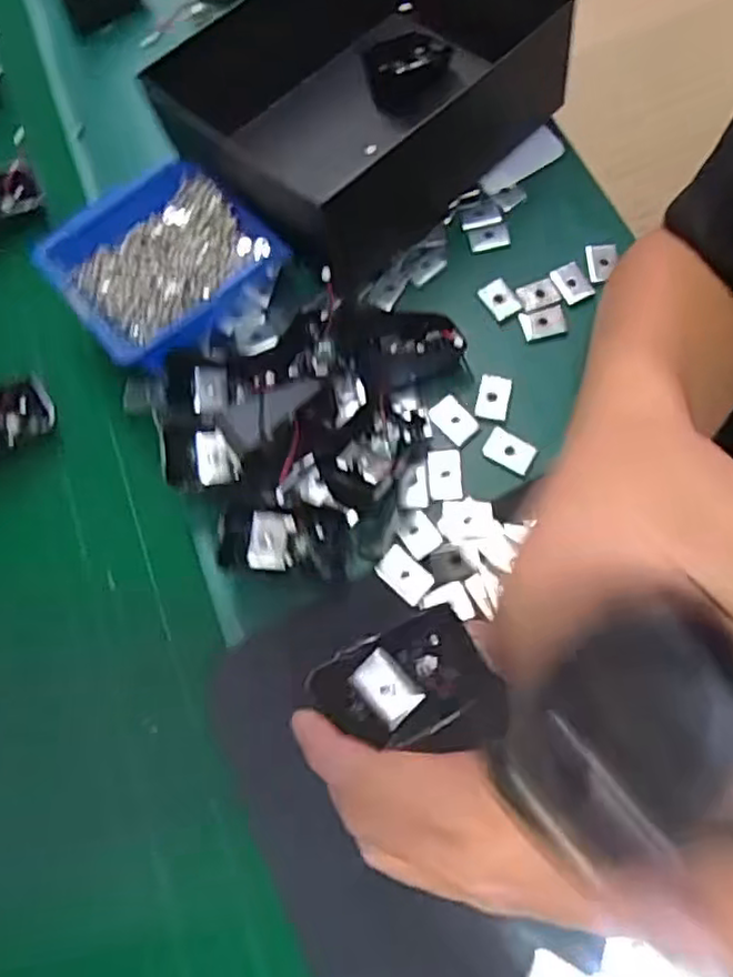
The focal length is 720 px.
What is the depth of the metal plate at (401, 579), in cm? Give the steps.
Edges: (381, 556), (426, 595)
Real size ≈ 3.4 cm
Apparent size = √((426 − 381)² + (595 − 556)²) = 60 px
Depth = focal length × real size / apparent size = 720 × 3.4 / 60 = 40.8 cm
